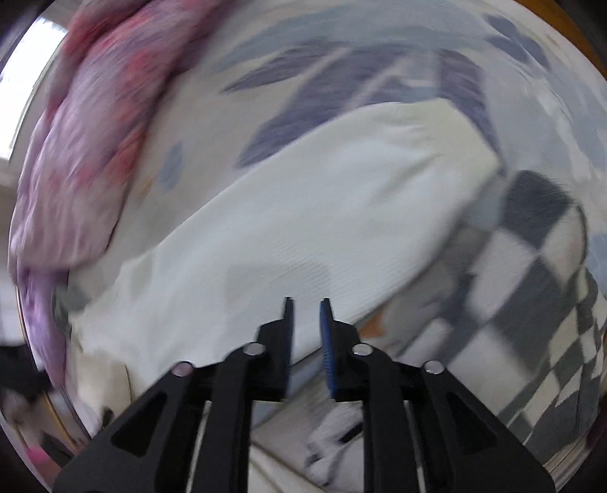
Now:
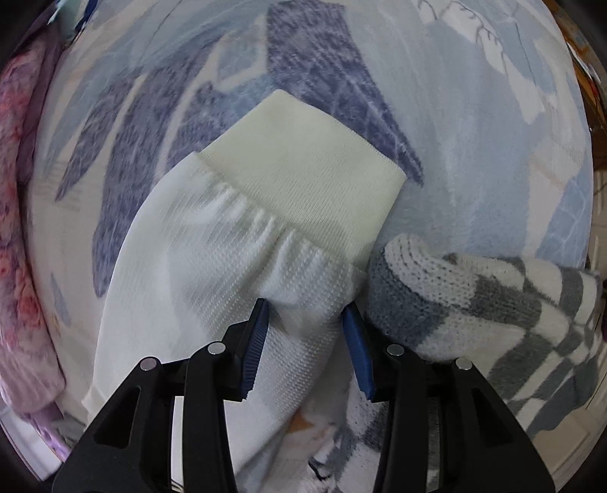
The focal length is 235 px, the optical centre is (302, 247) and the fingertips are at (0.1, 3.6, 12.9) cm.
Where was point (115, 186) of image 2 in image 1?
[300, 102]
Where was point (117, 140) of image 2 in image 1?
[312, 76]
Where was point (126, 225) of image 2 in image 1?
[310, 125]
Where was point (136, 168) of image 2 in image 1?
[328, 98]
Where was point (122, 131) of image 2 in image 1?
[319, 73]
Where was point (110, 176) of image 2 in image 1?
[299, 94]
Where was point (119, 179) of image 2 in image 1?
[306, 99]
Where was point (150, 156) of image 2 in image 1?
[342, 96]
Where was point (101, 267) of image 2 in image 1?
[257, 147]
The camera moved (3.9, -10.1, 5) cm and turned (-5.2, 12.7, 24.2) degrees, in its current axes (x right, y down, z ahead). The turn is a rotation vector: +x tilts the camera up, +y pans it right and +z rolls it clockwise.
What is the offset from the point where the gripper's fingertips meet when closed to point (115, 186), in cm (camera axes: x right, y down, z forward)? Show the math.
Match in image 1: (300, 102)
Lens distortion: too large to triangulate
Depth by eye: about 14.1 cm
Right of the camera: about -15.2 cm
Down from the camera: about -5.0 cm
From the fingertips = (right, down, depth) - fingertips = (-15.2, -5.0, 14.1) - (0.1, 3.6, 12.9) = (-15.3, -8.6, 1.2) cm
Between the fingers? no
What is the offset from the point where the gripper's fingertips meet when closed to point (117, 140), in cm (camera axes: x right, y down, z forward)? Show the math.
Match in image 1: (312, 76)
Lens distortion: too large to triangulate
Depth by eye: about 13.6 cm
Right of the camera: about -15.7 cm
Down from the camera: about -9.1 cm
From the fingertips = (right, down, depth) - fingertips = (-15.7, -9.1, 13.6) - (0.1, 3.6, 12.9) = (-15.8, -12.7, 0.7) cm
Between the fingers? no
